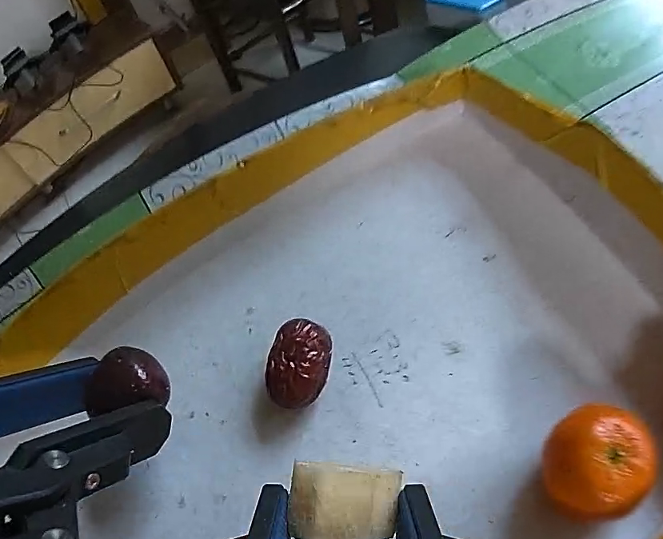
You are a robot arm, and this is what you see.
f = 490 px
How much deeper does point (296,158) sit in the image than point (456,507) in cm?
I'd say 5 cm.
Point (67,33) — depth in cm?
138 cm, roughly.
camera to point (269,479) distance pls
(Unit: cm)
It's roughly 15 cm from the lens.
Depth-wise, which is further back, point (46,49) or point (315,321)?
Point (46,49), I'd say.
Determine the distance from point (296,158) to point (67,33). (Unit: cm)
168 cm
Quick one: depth of point (154,401) in cm?
Around 14 cm.
